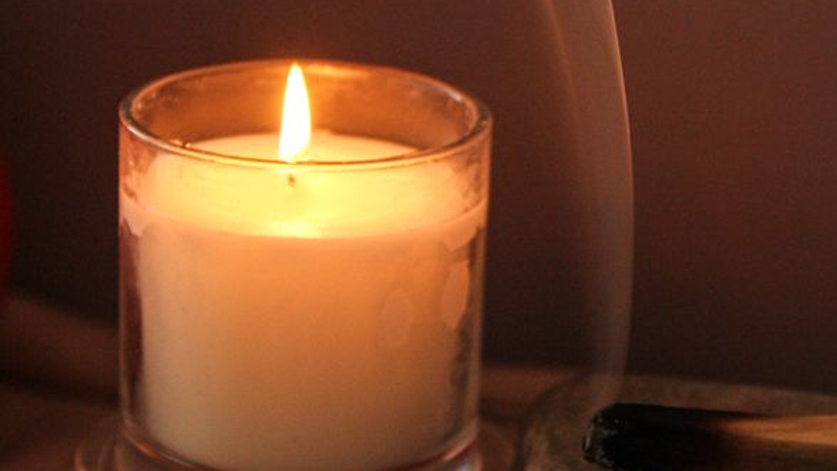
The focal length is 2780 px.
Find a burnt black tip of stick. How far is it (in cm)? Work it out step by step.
Location: (656, 440)
Opposite edges: (582, 440), (723, 441)
Span in pixels = √((723 − 582)² + (441 − 440)²) = 141 px
Physical span ≈ 2.9 cm
Depth = focal length × physical span / span in pixels = 2780 × 2.9 / 141 = 57.2 cm
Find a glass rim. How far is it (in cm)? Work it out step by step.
Location: (313, 164)
Opposite edges: (118, 113), (488, 120)
Span in pixels = √((488 − 118)² + (120 − 113)²) = 370 px
Physical span ≈ 7.9 cm
Depth = focal length × physical span / span in pixels = 2780 × 7.9 / 370 = 59.4 cm
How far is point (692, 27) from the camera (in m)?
0.666
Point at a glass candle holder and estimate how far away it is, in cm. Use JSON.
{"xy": [301, 325], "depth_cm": 58.0}
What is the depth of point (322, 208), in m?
0.578
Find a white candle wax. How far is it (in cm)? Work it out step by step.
Location: (303, 305)
Opposite edges: (124, 226), (473, 373)
Span in pixels = √((473 − 124)² + (373 − 226)²) = 379 px
Physical span ≈ 8.0 cm
Depth = focal length × physical span / span in pixels = 2780 × 8.0 / 379 = 58.7 cm
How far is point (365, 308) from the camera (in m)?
0.581
